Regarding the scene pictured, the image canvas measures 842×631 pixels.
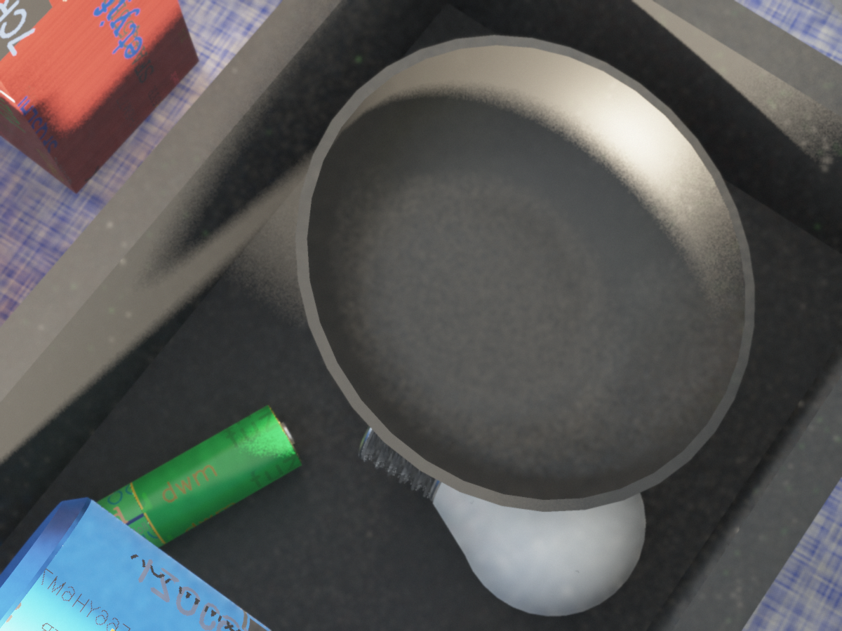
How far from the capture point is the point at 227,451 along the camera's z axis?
0.398 meters

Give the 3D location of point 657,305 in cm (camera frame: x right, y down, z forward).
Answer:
(6.8, -0.3, 38.9)

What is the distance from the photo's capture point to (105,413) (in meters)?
0.420

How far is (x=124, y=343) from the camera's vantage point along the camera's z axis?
1.310 ft

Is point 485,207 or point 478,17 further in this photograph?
point 478,17

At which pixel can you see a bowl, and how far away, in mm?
[525, 273], 387 mm

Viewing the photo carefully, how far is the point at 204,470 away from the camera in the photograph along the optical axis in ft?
1.300

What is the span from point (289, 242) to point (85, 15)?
9.8 cm

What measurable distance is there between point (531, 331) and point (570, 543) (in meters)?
0.062

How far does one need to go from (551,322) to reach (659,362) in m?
0.032

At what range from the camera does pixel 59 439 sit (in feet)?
1.315

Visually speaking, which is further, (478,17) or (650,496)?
(478,17)

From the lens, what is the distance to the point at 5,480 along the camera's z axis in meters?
0.385

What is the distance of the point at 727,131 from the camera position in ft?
1.369

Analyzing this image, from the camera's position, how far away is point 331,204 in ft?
1.167

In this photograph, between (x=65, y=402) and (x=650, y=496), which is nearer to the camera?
(x=65, y=402)

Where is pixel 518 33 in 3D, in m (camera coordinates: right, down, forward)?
(0.033, -0.095, 0.451)

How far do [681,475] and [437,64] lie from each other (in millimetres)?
148
